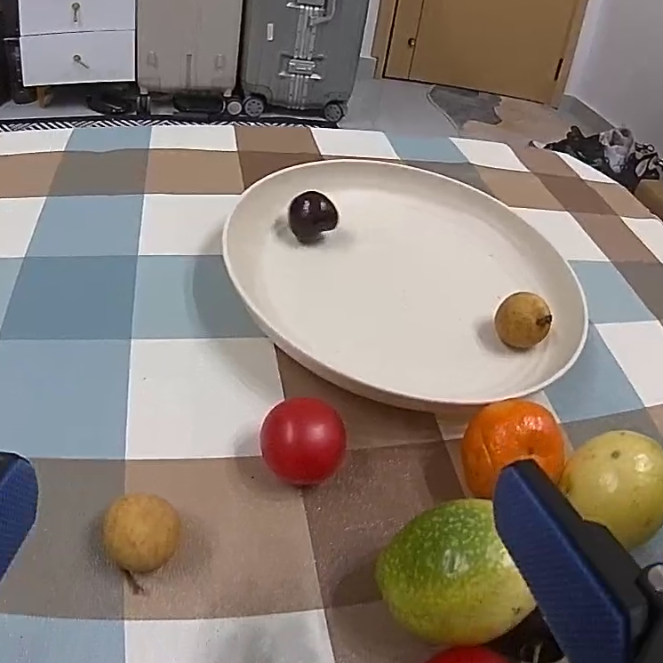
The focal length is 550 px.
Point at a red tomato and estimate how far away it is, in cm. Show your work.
Pixel: (304, 442)
Edges: (303, 397), (303, 486)
Size in pixels = 486 - 397 = 89 px
Actual size: about 3.2 cm
Distance from the camera = focal length * actual size / size in pixels = 550 * 3.2 / 89 = 19.8 cm
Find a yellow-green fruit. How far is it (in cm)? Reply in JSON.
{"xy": [619, 485], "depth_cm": 15.3}
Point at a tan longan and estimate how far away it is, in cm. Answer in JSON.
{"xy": [523, 319], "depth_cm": 24.5}
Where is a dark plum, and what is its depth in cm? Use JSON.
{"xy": [311, 216], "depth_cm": 30.2}
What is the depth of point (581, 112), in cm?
203.6
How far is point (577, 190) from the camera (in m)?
0.423
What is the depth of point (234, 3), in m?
1.356
